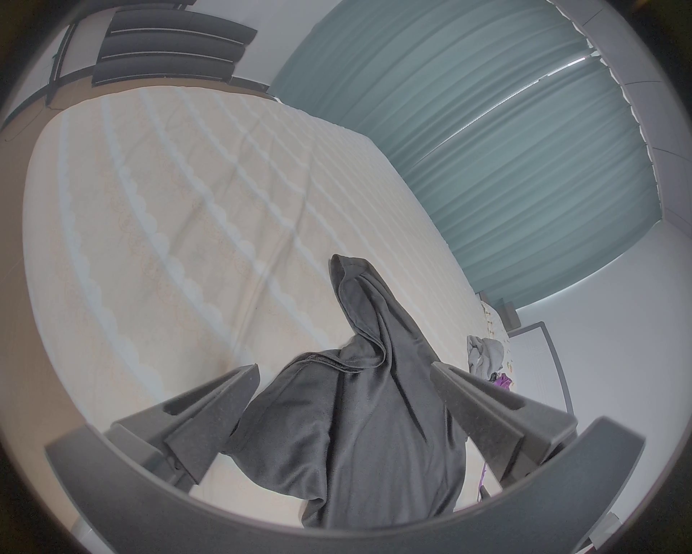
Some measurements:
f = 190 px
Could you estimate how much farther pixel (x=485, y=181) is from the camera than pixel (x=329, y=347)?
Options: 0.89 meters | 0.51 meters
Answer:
0.89 meters
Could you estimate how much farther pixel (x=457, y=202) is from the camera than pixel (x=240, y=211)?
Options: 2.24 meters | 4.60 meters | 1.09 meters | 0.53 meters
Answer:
1.09 meters
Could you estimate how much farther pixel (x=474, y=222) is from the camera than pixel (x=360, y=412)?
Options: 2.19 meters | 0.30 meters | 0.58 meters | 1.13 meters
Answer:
1.13 meters
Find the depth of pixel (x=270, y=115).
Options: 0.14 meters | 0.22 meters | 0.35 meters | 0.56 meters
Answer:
0.35 meters
